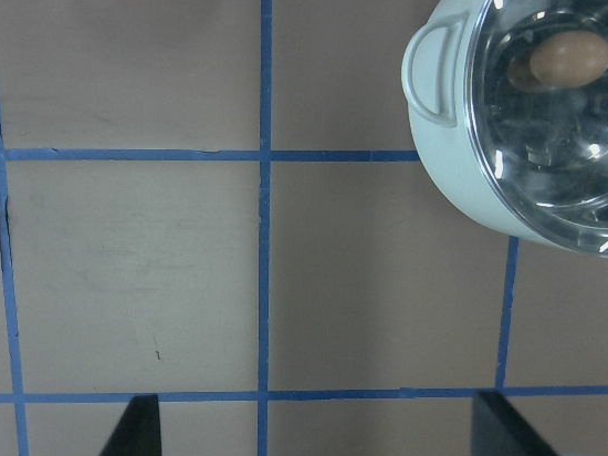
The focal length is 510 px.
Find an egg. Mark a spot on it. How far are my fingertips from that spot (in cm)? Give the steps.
Where the fingertips would meet: pixel (311, 404), depth: about 16.0 cm
Egg: pixel (569, 59), depth: about 38.3 cm
Forward = object depth - fingertip depth = 38.3 - 16.0 = 22.3 cm
Right of the fingertips: about 21.1 cm
Down from the fingertips: about -17.8 cm
Total distance = sqrt(forward^2 + right^2 + down^2) = sqrt(22.3^2 + 21.1^2 + (-17.8)^2) = 35.5 cm
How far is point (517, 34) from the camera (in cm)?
41.4
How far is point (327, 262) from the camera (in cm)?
48.6
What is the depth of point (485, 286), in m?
0.494
